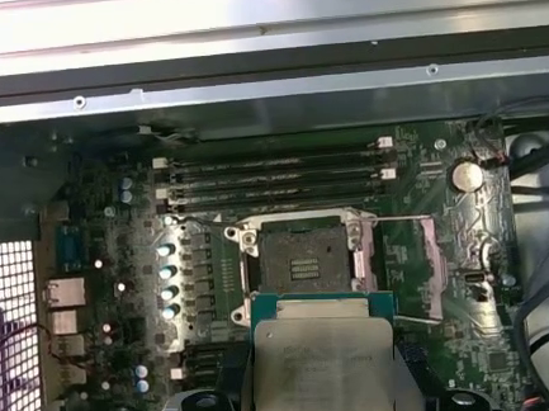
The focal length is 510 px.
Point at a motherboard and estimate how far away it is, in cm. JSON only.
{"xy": [183, 228], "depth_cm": 33.8}
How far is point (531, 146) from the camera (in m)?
0.35
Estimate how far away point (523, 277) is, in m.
0.34
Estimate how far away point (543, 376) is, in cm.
34.1
